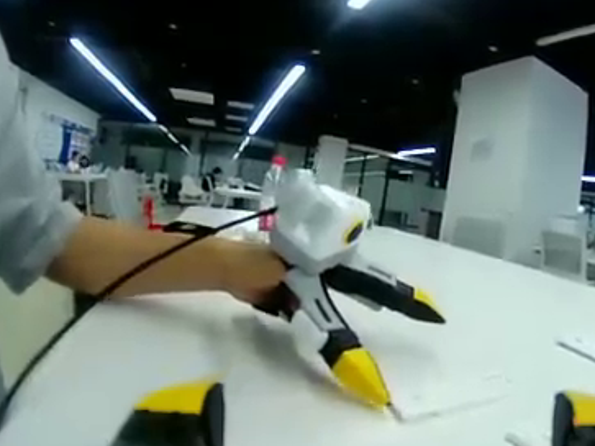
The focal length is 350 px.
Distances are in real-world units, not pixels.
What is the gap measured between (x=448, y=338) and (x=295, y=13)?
10.472ft

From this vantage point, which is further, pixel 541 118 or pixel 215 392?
pixel 541 118

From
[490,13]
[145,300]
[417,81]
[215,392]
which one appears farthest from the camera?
[417,81]

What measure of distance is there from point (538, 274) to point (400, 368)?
2.494 feet

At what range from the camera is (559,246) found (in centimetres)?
182.7

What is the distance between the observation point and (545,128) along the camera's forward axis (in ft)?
7.400

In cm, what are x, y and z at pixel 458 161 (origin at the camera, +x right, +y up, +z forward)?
(148.4, 59.0, 293.6)

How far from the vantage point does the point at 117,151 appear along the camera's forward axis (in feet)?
17.142

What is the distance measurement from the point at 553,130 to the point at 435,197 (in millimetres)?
1924

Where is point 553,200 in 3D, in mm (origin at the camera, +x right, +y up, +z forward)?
(2125, 198, 2311)

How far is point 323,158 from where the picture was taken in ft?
17.418

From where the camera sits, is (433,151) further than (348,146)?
No

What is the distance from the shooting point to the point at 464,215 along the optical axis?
272.7 cm

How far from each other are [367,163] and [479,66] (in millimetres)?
2341

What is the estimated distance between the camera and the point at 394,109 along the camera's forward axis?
4538 millimetres

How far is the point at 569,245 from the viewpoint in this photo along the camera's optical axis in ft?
5.744

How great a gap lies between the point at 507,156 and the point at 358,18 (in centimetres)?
180.9

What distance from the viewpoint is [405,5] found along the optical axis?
2343 mm

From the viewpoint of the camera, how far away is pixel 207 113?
5.247 m

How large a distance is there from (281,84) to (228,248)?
14.160ft

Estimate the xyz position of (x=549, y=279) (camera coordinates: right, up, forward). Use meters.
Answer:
(0.661, -0.156, 0.727)

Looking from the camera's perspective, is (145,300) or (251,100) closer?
(145,300)

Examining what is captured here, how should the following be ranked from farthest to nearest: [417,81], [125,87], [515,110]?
1. [125,87]
2. [417,81]
3. [515,110]
